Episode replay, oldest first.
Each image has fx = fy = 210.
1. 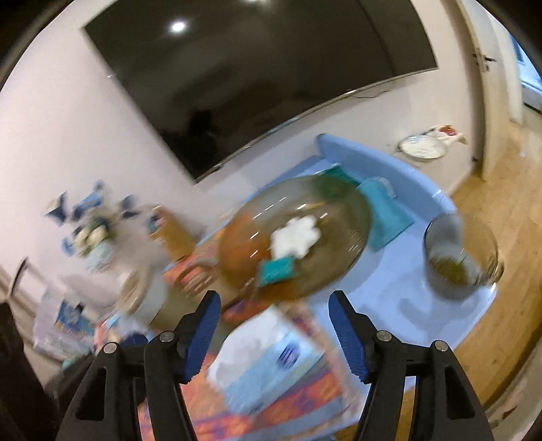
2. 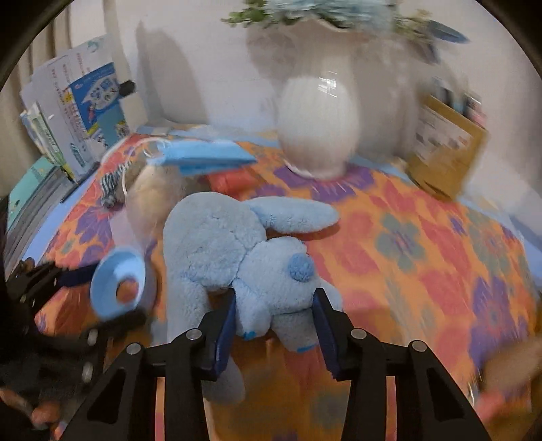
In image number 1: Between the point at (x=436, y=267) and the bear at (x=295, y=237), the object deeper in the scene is the bear at (x=295, y=237).
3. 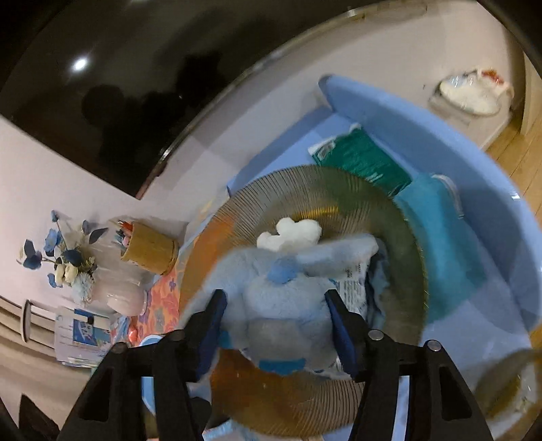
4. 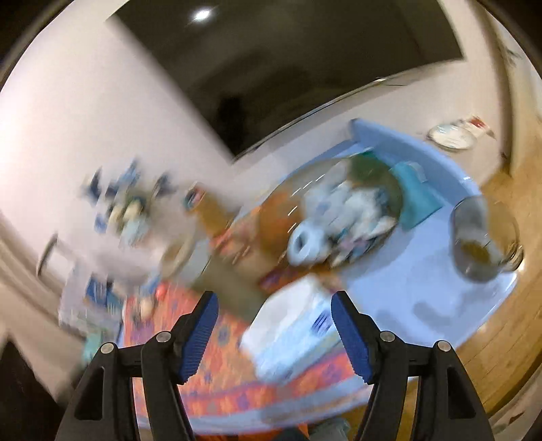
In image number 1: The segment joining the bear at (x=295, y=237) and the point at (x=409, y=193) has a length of 0.223 meters.
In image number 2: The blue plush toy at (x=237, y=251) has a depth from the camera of 0.119 meters.
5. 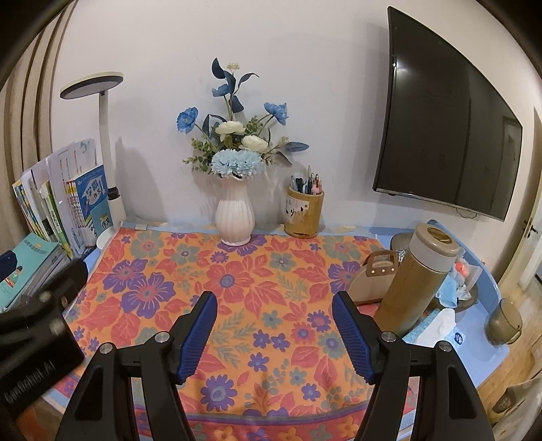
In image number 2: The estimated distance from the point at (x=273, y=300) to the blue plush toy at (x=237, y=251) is 0.034 meters.
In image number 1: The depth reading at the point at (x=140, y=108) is 0.297 meters.
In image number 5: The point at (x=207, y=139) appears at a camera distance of 0.434 meters.
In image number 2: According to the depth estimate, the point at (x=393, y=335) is 0.124 meters from the camera.
